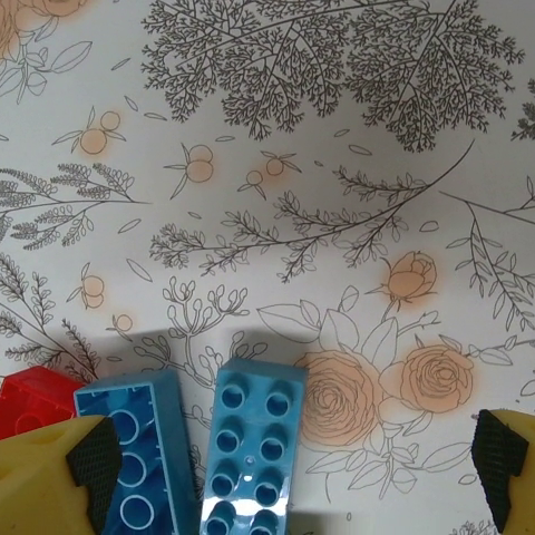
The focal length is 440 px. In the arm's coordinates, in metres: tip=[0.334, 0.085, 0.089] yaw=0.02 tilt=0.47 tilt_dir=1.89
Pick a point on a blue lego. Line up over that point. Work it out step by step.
Blue lego: at (259, 395)
Where the gripper would land: (322, 359)
Error right in the image ≈ -0.021 m
Error up in the image ≈ -0.009 m
Image right, in the arm's axes = (cos(yaw), sin(yaw)) = (cos(0.02), sin(0.02)) = (1.000, 0.020)
Image up, in the arm's axes = (-sin(yaw), cos(yaw)) = (-0.020, 1.000)
Move = error right * image right + error up * image up = -0.021 * (1.000, 0.020) + (-0.009) * (-0.020, 1.000) = (-0.021, -0.009) m
New position = tip + move = (0.334, 0.085) + (-0.021, -0.009) = (0.313, 0.076) m
Length of the move = sqrt((-0.021)^2 + (-0.009)^2) = 0.023 m
Lined up already (within 0.02 m)? 0.023 >= 0.02, so no
